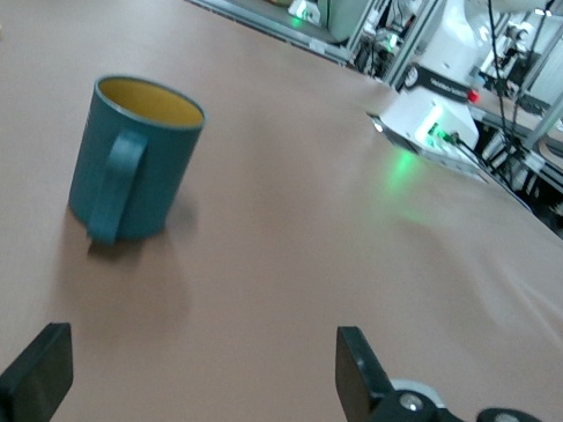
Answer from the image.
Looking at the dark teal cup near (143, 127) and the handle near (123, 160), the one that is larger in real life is the dark teal cup.
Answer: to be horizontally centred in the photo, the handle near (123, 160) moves right.
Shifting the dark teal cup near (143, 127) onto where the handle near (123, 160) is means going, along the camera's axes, 12 mm left, 20 mm down and 5 mm back.
